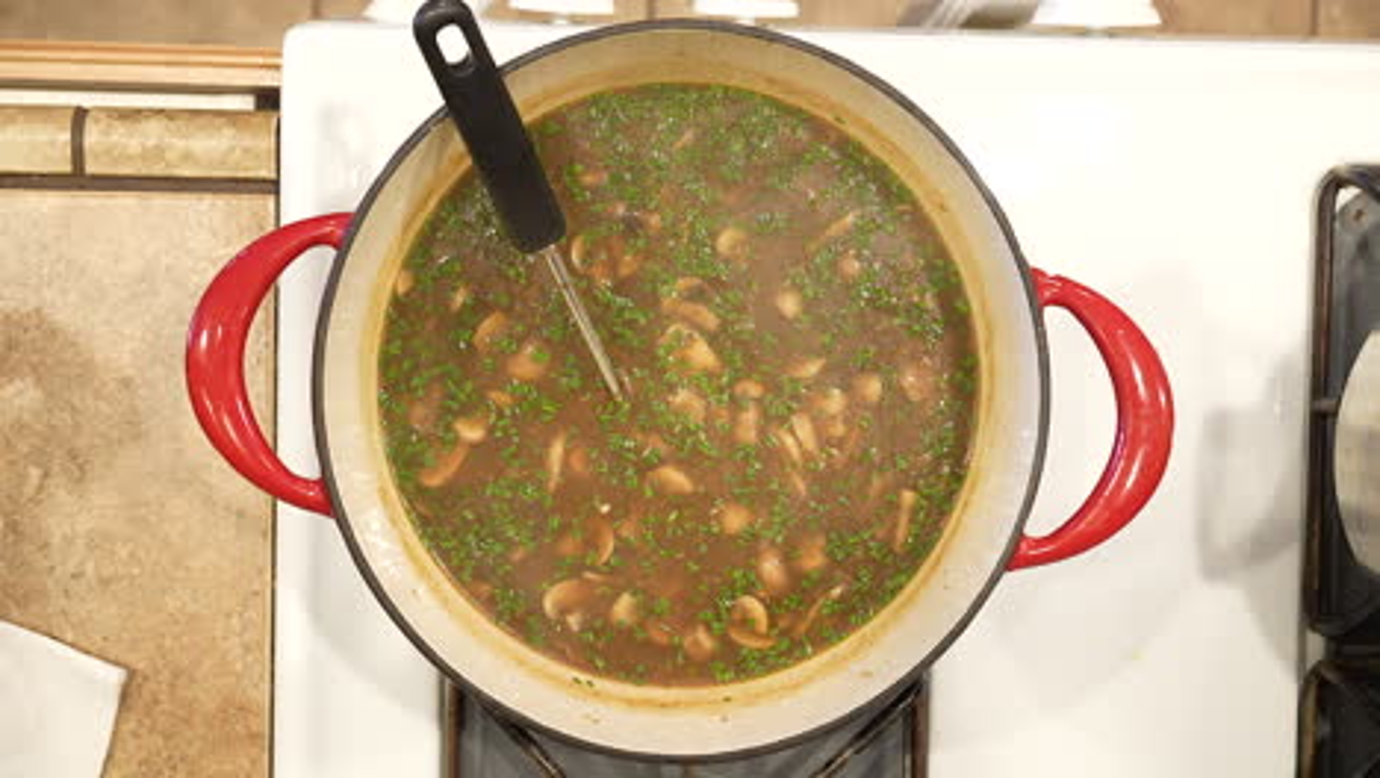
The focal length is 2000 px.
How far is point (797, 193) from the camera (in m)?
0.80
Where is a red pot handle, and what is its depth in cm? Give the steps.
Position in the image: (228, 358)
Endpoints: (240, 472), (258, 240)
Size in pixels = sqrt((258 - 240)^2 + (472 - 240)^2) = 233 px
Physical size ≈ 8.6 cm
Distance from the camera = focal length * physical size / size in pixels = 2000 * 8.6 / 233 = 73.8 cm
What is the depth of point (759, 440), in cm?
80.3
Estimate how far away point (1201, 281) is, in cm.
84.3
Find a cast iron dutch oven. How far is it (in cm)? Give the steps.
Position in the image: (815, 676)
Endpoints: (187, 375), (1169, 428)
Size in pixels = sqrt((1169 - 187)^2 + (428 - 375)^2) = 983 px
Physical size ≈ 38.5 cm
Distance from the camera = focal length * physical size / size in pixels = 2000 * 38.5 / 983 = 78.3 cm
